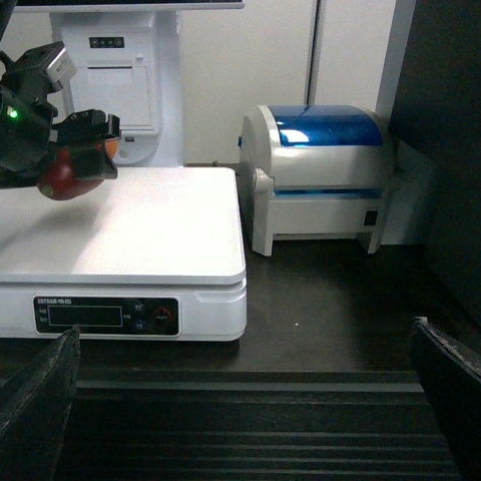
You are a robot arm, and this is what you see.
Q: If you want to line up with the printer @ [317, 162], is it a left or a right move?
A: Right
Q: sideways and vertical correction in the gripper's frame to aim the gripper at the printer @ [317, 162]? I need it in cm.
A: Right: 12.1 cm and down: 8.3 cm
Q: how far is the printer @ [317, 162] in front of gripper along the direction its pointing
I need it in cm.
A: Roughly 39.4 cm
